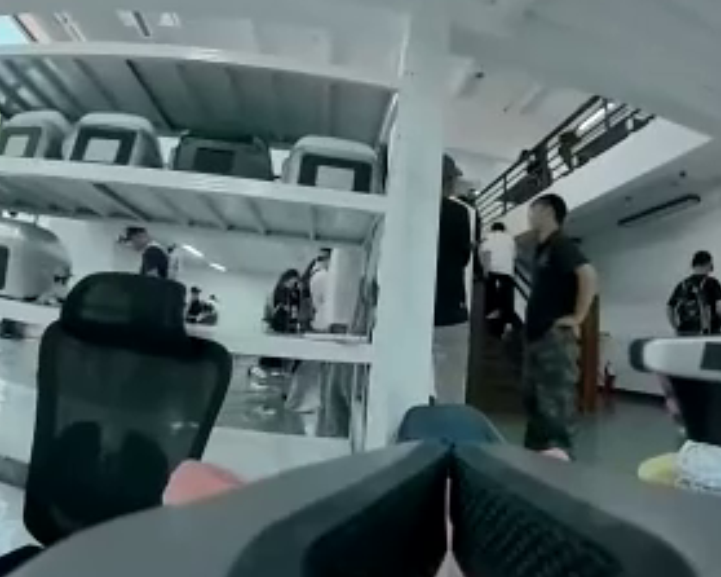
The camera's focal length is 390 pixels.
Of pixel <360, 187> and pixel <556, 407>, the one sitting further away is pixel <556, 407>.
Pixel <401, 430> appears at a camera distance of 1.29m.
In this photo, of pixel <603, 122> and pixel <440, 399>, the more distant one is pixel <603, 122>.
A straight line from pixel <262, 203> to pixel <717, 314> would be 3.70m long.
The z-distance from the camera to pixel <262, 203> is 1.23m.
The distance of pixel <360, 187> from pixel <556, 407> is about 1.44m.
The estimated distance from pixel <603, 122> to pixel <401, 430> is 4.35m.
